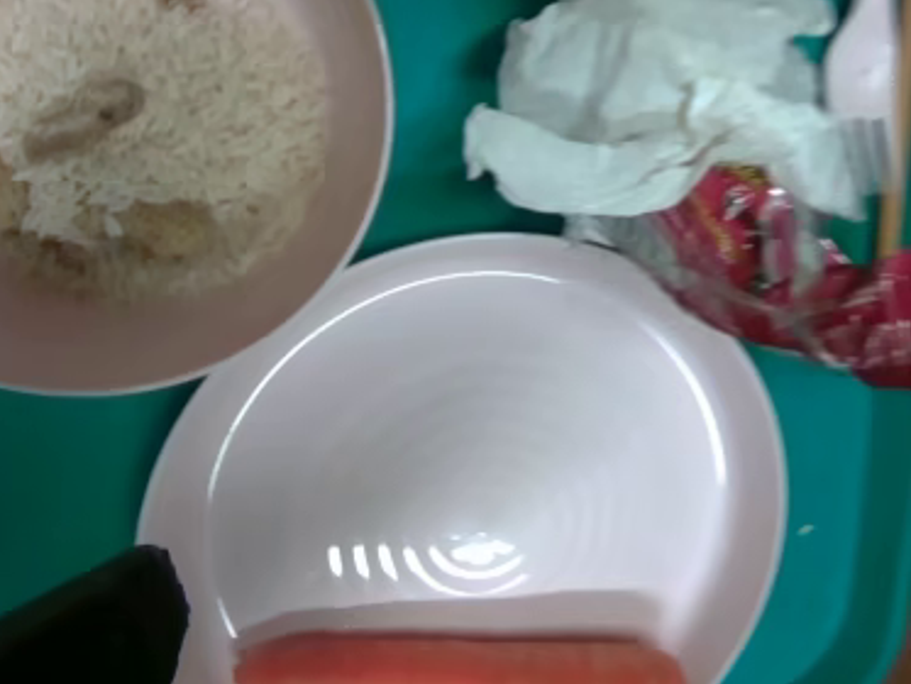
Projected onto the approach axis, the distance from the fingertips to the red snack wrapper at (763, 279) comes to 0.131 m.
